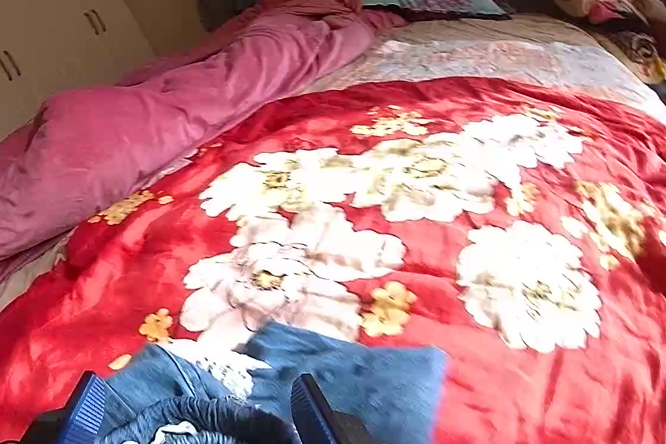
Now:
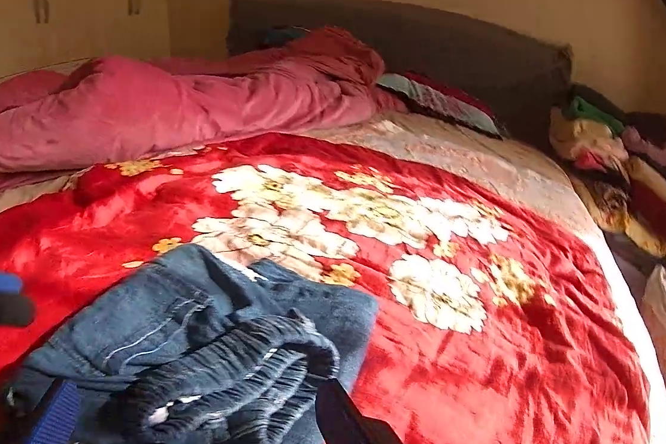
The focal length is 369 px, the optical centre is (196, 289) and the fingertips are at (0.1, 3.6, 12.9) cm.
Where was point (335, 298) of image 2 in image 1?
[373, 374]
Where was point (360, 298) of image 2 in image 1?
[413, 363]
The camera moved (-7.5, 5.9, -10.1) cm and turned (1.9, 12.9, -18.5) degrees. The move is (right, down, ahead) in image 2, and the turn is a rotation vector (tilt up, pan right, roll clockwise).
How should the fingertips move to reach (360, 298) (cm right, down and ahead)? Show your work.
Same point in image 1: (413, 363)
Lens distortion: too large to triangulate
Depth by eye ≈ 25.7 cm
Right of the camera ≈ 12.3 cm
Down from the camera ≈ 0.7 cm
From the fingertips = (right, down, depth) - fingertips = (12.3, 0.7, 25.7) - (0.1, 3.6, 12.9) = (12.2, -2.9, 12.8) cm
Between the fingers? no
